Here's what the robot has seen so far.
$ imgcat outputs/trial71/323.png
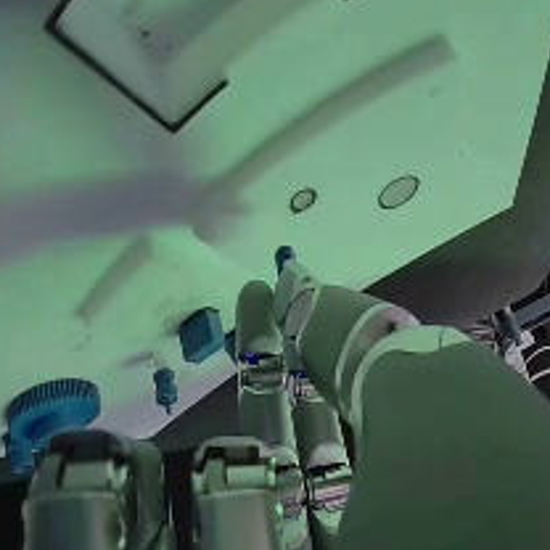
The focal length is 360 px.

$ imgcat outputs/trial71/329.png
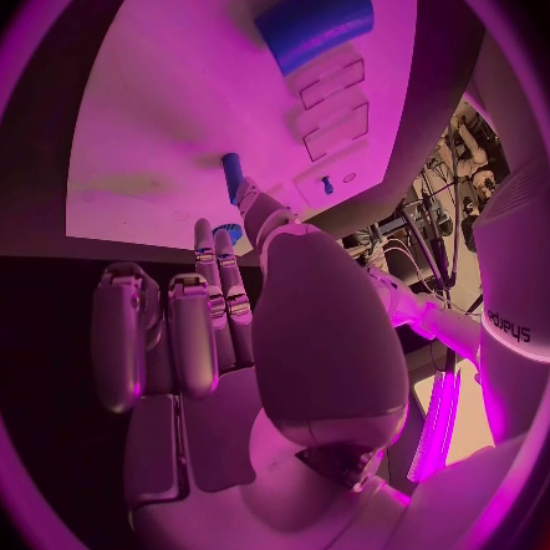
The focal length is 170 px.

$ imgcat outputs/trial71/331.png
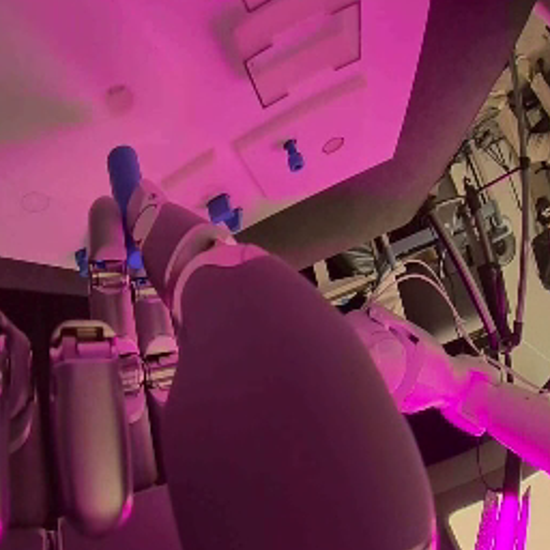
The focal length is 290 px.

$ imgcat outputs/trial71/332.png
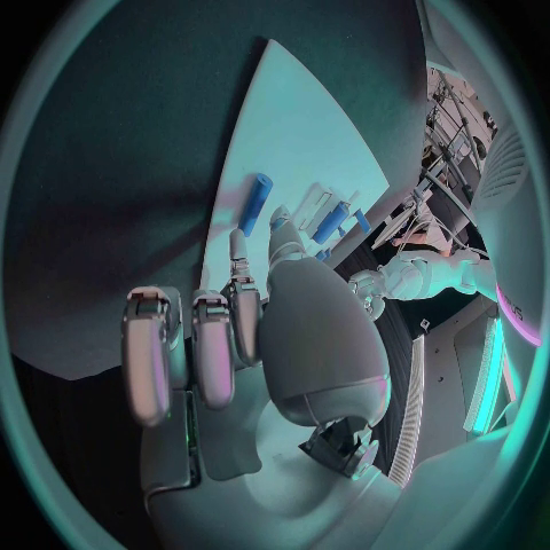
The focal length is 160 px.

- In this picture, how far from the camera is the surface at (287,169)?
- 12.5 centimetres
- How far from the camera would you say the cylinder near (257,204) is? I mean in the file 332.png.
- 12.0 centimetres
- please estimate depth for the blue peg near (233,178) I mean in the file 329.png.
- 12.7 centimetres
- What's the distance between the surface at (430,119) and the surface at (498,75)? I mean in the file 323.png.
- 3.5 centimetres
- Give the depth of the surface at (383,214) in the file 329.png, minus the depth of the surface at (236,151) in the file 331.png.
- 33.8 centimetres
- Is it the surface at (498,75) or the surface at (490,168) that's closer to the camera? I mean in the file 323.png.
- The surface at (498,75)
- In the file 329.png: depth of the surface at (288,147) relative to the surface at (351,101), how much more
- 5.6 centimetres
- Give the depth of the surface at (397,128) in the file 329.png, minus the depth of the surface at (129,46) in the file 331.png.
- 4.3 centimetres
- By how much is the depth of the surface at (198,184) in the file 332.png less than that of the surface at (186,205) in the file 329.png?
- 8.7 centimetres
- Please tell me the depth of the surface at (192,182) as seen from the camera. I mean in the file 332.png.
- 9.4 centimetres
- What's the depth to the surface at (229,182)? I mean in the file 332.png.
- 10.8 centimetres
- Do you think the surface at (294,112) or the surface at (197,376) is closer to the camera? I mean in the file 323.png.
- The surface at (294,112)
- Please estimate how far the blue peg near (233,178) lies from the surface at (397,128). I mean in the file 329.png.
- 22.5 centimetres
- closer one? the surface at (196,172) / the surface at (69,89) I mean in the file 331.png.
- The surface at (69,89)
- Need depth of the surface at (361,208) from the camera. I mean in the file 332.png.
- 29.4 centimetres
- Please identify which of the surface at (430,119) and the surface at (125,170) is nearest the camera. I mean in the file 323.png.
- The surface at (125,170)
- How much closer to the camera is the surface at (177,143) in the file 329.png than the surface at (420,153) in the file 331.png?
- 26.9 centimetres
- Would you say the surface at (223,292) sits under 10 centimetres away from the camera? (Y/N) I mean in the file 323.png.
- N
